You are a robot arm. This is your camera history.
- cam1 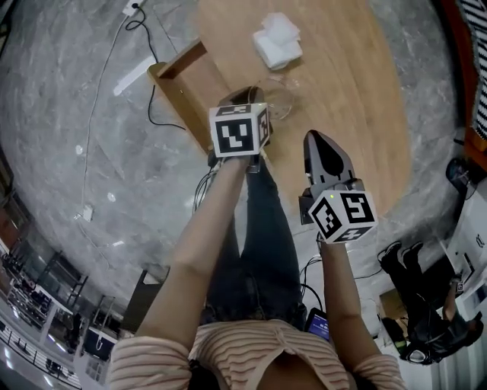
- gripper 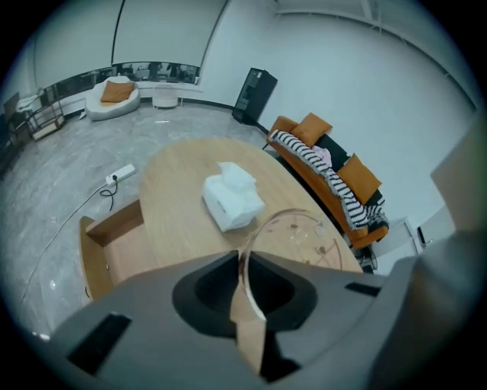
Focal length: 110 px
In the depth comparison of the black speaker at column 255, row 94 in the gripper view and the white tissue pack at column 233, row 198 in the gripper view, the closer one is the white tissue pack.
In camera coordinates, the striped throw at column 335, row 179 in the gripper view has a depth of three feet.
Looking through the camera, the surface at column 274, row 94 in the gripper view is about six feet away.
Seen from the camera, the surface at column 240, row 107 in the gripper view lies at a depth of six feet.
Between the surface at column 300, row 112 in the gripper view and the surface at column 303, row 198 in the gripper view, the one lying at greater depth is the surface at column 300, row 112 in the gripper view.
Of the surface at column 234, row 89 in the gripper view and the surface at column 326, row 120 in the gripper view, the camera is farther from the surface at column 234, row 89 in the gripper view.
